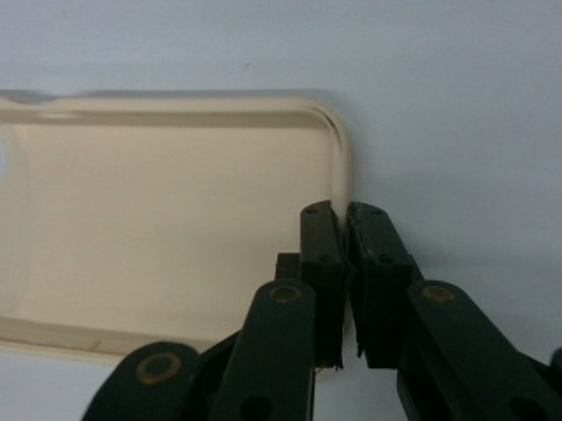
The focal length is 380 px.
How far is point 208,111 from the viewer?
0.10 meters

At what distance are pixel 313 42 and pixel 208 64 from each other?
0.03 meters

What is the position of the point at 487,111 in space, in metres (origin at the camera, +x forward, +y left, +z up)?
(0.099, -0.056, 0.027)

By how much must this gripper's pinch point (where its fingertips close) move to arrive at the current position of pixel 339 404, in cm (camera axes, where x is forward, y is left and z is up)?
(0.6, -0.1, -5.4)

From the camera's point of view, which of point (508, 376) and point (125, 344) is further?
point (125, 344)

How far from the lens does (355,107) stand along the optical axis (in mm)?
108

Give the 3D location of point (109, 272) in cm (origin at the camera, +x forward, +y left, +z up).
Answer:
(11.5, 5.0, -1.8)

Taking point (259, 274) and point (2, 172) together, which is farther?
point (2, 172)

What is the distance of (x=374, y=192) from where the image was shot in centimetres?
10.6

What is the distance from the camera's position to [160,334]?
112mm

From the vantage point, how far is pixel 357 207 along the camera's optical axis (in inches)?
3.77

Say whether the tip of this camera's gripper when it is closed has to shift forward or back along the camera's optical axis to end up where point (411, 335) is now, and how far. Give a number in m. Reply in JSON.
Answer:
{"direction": "back", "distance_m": 0.045}

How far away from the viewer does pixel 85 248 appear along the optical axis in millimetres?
117

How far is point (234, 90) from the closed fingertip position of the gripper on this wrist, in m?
0.05

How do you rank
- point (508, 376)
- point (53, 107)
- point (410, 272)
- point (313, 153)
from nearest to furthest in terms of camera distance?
point (508, 376) → point (410, 272) → point (313, 153) → point (53, 107)

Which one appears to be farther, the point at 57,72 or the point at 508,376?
the point at 57,72

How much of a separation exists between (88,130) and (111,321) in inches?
2.22

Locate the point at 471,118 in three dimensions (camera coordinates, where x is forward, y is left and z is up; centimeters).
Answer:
(10.0, -5.2, 2.5)

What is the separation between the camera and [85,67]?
13.0 cm

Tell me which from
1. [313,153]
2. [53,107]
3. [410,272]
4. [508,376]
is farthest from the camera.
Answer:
[53,107]

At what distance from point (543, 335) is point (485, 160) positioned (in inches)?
2.02

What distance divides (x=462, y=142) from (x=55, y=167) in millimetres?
117

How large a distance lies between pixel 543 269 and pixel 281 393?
0.09 m

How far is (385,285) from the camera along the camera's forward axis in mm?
71

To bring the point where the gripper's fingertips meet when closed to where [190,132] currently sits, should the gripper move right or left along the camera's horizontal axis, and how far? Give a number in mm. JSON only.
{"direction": "left", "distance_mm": 40}

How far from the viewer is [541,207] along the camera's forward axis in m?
0.10

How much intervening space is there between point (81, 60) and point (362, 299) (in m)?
0.12
